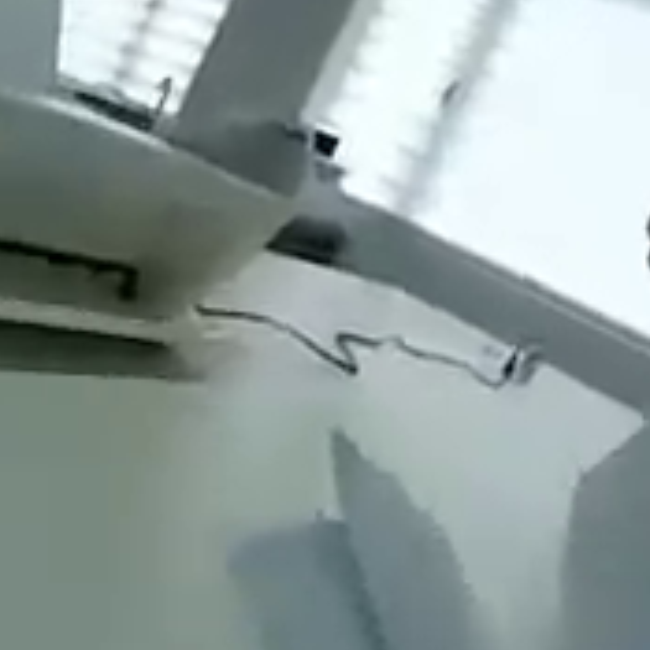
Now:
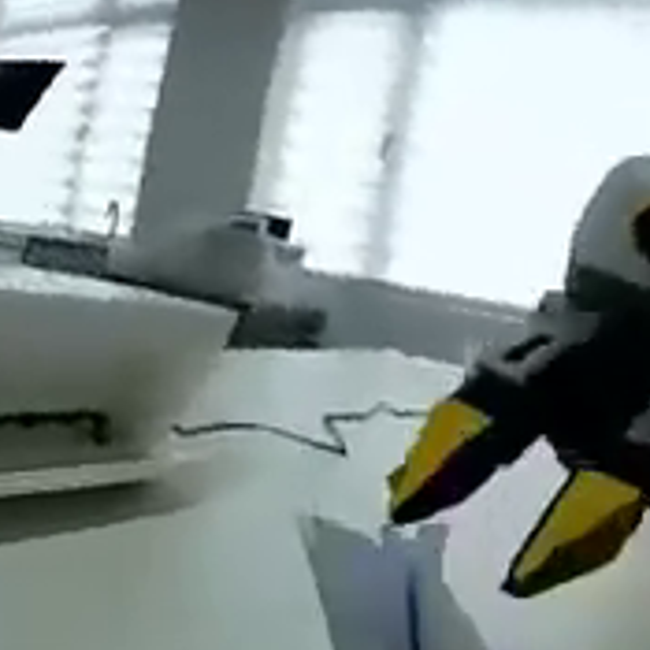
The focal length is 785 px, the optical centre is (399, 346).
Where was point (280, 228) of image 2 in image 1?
[326, 144]
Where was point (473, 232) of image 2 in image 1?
[516, 197]
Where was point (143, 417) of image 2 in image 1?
[171, 284]
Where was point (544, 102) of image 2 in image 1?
[616, 92]
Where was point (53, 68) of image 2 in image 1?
out of view
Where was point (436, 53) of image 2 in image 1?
[524, 16]
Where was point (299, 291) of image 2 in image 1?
[332, 209]
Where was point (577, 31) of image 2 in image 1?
out of view
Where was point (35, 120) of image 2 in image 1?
out of view
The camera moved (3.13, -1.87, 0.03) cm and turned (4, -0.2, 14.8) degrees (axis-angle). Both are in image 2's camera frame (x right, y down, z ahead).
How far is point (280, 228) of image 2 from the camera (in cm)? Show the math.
Match in image 1: (326, 144)
Lens distortion: small
With the camera's turn undone = (326, 144) rotated by (-4, 0.2, -14.8) degrees = (288, 225)
Parallax in x = 288 − 280 = 8 px, too small to triangulate
Estimated depth ≈ 275.3 cm
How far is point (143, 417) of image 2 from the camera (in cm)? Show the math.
Match in image 1: (171, 284)
Lens distortion: too large to triangulate
Estimated depth ≈ 68.7 cm
